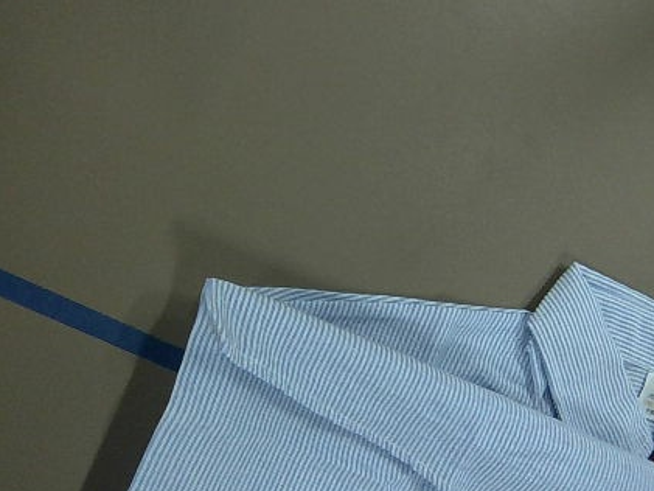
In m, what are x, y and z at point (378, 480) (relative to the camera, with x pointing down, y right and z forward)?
(0.104, 0.023, 0.319)

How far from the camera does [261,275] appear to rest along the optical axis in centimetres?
32.1

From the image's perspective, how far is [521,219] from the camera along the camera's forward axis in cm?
36.3

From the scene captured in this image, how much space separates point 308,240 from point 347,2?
11.2 cm

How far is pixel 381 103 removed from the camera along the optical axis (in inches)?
13.35

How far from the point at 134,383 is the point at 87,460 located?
0.117ft

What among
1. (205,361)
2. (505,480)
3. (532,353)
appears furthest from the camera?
(532,353)

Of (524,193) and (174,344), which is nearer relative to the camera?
(174,344)

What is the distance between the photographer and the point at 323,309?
32.4cm

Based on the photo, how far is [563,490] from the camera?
335mm

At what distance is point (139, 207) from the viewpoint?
0.305 metres

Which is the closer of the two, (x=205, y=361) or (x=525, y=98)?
(x=205, y=361)

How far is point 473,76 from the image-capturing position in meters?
0.354

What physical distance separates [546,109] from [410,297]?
12.1cm

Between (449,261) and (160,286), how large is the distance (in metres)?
0.137

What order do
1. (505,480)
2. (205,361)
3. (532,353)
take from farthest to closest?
1. (532,353)
2. (505,480)
3. (205,361)

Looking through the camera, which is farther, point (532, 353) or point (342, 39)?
point (532, 353)

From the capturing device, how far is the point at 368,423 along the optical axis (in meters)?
0.308

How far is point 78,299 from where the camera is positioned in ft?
0.978

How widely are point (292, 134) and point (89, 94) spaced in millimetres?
87

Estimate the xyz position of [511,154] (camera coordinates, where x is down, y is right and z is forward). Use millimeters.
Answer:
(-46, 93, 361)

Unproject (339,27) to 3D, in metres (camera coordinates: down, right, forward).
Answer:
(-0.101, 0.006, 0.332)

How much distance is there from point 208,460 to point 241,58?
172 millimetres
